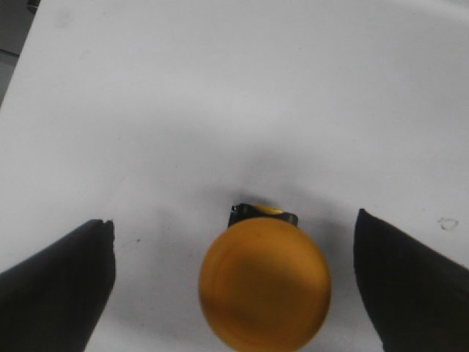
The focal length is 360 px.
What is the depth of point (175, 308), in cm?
17.7
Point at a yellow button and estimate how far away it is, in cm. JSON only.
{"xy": [264, 281], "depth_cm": 10.4}
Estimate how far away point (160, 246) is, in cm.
18.0
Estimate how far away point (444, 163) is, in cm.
18.1
